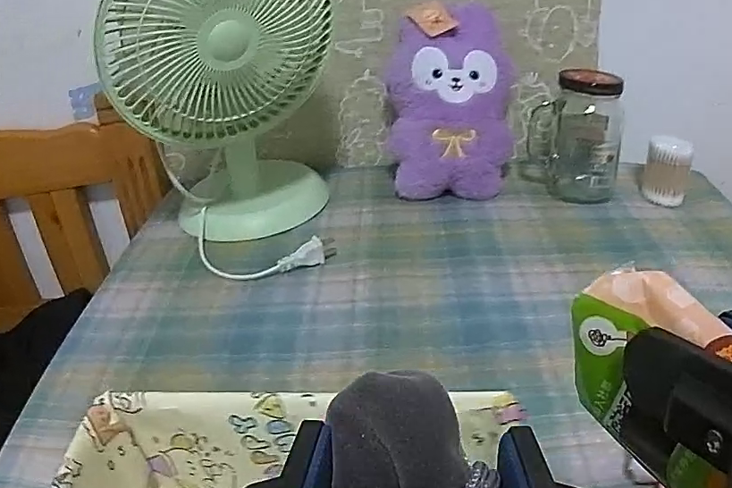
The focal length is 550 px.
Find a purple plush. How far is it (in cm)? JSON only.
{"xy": [447, 83], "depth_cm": 55.0}
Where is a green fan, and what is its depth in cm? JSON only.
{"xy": [214, 22], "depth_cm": 38.3}
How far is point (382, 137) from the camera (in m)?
0.671
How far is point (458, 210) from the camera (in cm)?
58.3
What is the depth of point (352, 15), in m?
0.581
